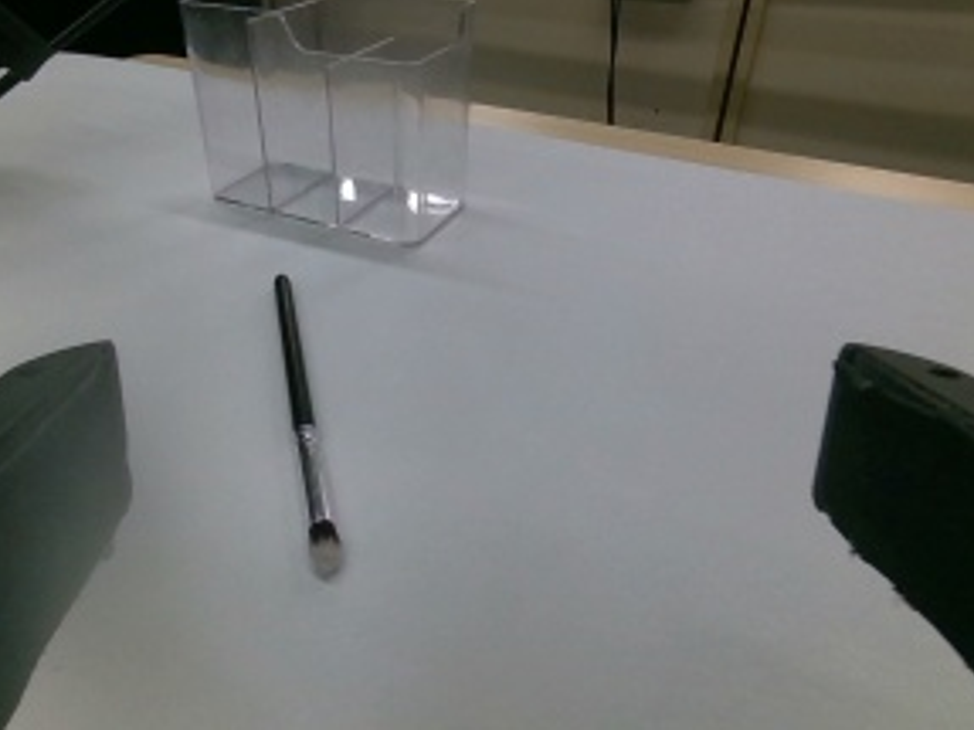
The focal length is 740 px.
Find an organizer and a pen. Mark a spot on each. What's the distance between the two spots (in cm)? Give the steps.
Organizer: pixel (330, 66), depth ≈ 31.4 cm
Pen: pixel (324, 541), depth ≈ 19.6 cm
Difference across the image ≈ 16.7 cm
Depth difference = 31.4 - 19.6 = 11.8 cm
Total distance = sqrt(difference across the image^2 + depth difference^2) = sqrt(16.7^2 + 11.8^2) = 20.4 cm
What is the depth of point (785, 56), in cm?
131.9
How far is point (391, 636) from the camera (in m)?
0.179
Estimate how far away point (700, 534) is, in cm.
20.2
